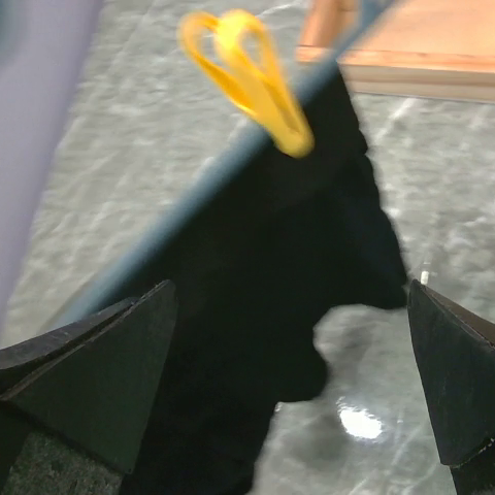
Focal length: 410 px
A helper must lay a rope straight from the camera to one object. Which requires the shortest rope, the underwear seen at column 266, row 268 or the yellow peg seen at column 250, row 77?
the yellow peg
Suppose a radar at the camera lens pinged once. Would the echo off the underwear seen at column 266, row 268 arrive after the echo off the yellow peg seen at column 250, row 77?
yes
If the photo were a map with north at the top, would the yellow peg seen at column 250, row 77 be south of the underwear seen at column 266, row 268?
no
